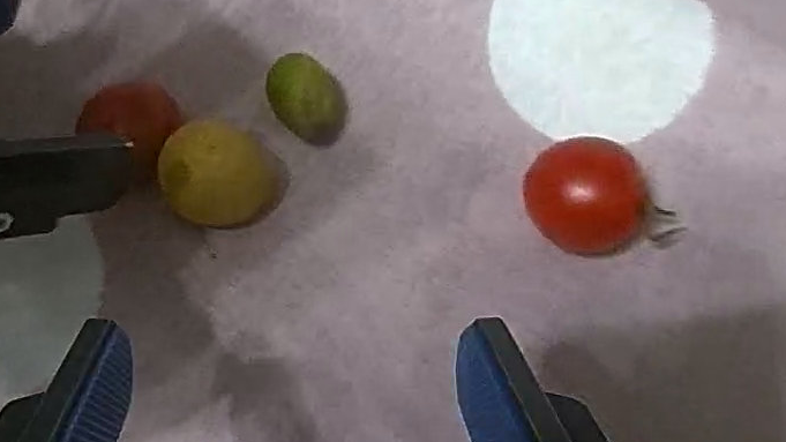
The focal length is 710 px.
**Not the length, the width: how wide is the green fruit located at (304, 96) (centimetres)?**
2.7

**So how far away from us is the green fruit located at (304, 96) in this picture (centimetres)?**
19.5

